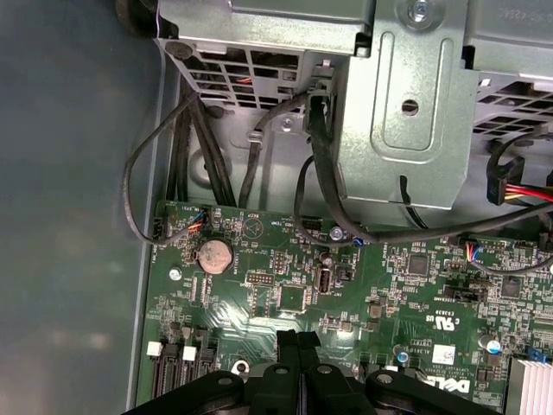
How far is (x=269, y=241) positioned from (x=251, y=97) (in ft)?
0.277

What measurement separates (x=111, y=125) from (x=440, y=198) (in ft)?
0.461

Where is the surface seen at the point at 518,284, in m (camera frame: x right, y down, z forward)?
(0.148, 0.044, 0.206)

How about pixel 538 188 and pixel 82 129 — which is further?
pixel 538 188

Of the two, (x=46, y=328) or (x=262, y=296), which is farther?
(x=262, y=296)

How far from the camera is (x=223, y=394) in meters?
0.098

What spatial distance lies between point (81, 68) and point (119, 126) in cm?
3.6

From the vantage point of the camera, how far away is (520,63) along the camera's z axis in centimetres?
12.7

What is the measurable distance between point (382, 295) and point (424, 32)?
144 mm

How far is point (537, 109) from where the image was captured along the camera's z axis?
0.159 m

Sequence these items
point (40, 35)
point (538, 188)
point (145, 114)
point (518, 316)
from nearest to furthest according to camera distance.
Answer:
point (40, 35) < point (538, 188) < point (145, 114) < point (518, 316)

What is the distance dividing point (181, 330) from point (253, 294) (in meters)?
0.050

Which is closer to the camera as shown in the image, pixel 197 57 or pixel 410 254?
pixel 197 57

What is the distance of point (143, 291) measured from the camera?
0.206 meters

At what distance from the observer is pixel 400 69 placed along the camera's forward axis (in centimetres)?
12.4

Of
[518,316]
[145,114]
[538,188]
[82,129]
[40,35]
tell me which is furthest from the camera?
[518,316]

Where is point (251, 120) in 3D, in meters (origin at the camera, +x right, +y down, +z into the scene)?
(-0.016, -0.060, 0.224)

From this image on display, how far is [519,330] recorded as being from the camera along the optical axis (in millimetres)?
207

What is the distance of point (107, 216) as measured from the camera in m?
0.157

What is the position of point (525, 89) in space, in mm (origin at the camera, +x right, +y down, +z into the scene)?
(103, -51, 140)

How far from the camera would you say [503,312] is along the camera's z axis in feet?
0.678

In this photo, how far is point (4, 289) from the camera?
0.331ft
